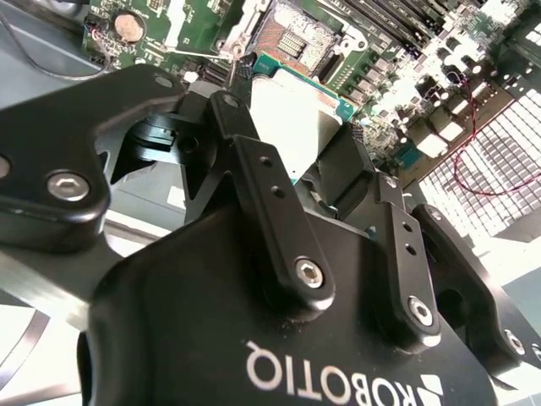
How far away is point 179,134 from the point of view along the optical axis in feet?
0.321

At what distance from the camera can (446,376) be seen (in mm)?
66

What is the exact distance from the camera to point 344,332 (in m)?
0.062

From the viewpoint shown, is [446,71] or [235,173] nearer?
[235,173]

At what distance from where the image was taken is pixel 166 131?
3.75 inches

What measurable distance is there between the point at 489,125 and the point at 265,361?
0.292 meters

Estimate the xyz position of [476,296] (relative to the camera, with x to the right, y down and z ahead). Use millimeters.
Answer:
(57, 26, 92)

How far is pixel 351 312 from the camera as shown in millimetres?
67

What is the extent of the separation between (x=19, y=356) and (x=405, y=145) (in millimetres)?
370

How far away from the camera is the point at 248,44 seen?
0.242 metres

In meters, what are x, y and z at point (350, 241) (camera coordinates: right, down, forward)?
(0.020, 0.010, 0.084)

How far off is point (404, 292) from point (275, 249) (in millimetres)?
30

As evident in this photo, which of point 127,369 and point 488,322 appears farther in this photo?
point 488,322

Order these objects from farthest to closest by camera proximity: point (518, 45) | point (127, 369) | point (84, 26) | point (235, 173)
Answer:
point (518, 45), point (84, 26), point (235, 173), point (127, 369)

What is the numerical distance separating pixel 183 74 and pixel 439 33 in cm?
19.3

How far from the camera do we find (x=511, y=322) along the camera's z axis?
3.38 inches

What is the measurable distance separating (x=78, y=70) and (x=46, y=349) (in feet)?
0.737

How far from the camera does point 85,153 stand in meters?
0.062

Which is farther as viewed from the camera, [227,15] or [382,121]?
[382,121]

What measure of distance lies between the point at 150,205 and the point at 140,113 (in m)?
0.132

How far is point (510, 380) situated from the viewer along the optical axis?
0.079 meters

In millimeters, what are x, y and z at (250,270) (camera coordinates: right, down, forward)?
(-4, 13, 63)

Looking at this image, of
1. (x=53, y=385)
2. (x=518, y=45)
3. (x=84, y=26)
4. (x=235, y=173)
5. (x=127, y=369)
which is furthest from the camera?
(x=53, y=385)
